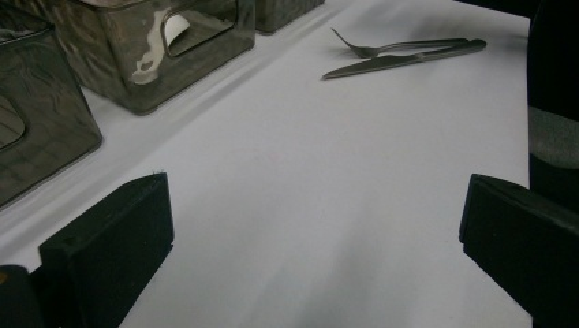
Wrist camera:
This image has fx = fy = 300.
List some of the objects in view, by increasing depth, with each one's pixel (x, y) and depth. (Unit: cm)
- transparent gray plastic bin: [47, 123]; 16.2 cm
- transparent gray plastic bin: [138, 55]; 19.4 cm
- metal fork: [363, 52]; 31.8 cm
- metal knife: [473, 45]; 34.6 cm

